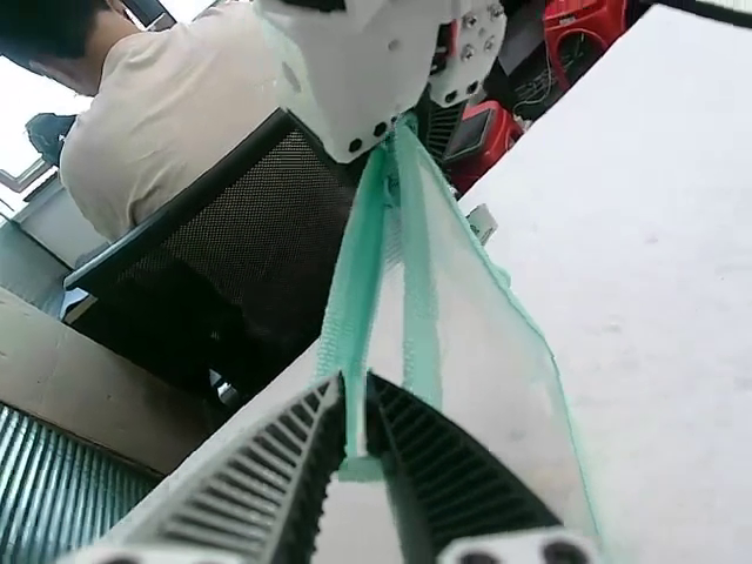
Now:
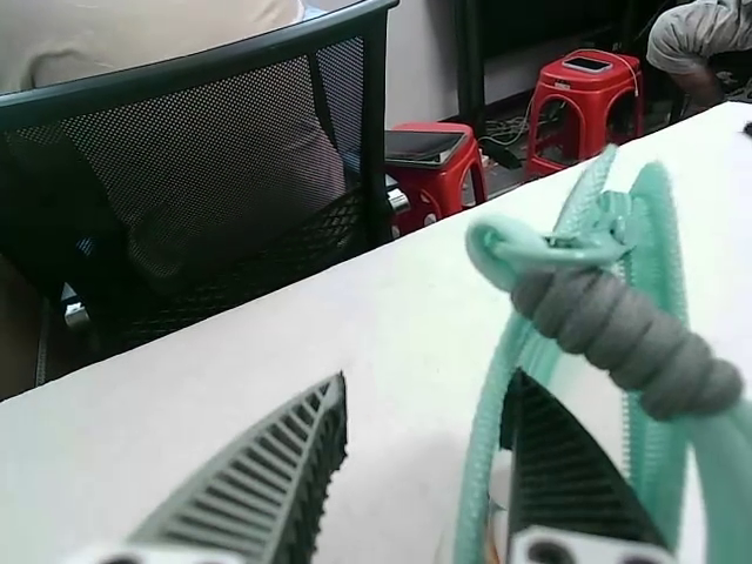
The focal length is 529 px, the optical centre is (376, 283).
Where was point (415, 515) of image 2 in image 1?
[459, 353]
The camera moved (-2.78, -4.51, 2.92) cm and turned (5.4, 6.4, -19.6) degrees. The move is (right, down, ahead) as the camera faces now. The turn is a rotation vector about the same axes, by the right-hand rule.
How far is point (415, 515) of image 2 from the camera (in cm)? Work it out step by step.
Same point in image 1: (459, 353)
Lens distortion: small
With the camera's turn undone = (459, 353) rotated by (-5.4, -6.4, 19.6) degrees = (364, 417)
Shift in y = 417 - 515 = -98 px
Pixels from centre = 417 - 283 = 134 px
Depth = (focal length · move down - pixels from centre · move ahead) / shift = (529 · (-4.51) - 134 · 2.92) / (-98) = (-2385.79 - 391.28) / (-98) = -2777.07 / (-98) = 28.3 cm
